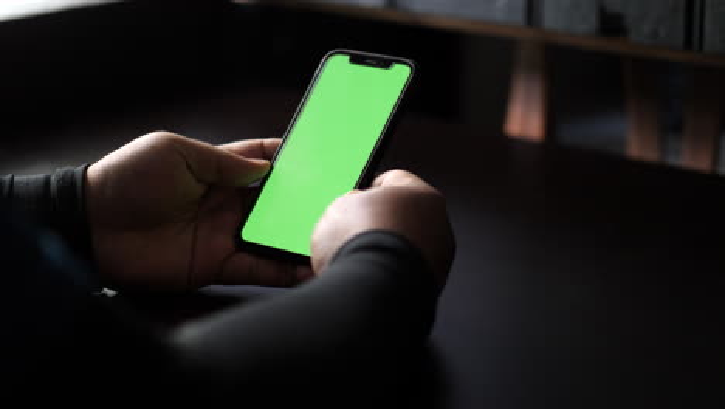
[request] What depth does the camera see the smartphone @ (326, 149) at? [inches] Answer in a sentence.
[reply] The estimated depth of the smartphone @ (326, 149) from the camera is 33.4 inches.
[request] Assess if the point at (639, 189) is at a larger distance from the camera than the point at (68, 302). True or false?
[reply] True
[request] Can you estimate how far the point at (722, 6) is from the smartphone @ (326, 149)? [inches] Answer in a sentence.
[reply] The actual distance between the smartphone @ (326, 149) and the point at (722, 6) is close to 20.6 inches.
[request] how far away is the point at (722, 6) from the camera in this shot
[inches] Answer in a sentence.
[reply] The point at (722, 6) has a depth from the camera of 47.8 inches.
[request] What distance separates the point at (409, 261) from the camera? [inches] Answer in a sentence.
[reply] In camera coordinates, the point at (409, 261) has a depth of 26.0 inches.
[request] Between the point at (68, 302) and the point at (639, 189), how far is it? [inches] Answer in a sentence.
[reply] A straight line from the point at (639, 189) to the point at (68, 302) would be 19.8 inches long.
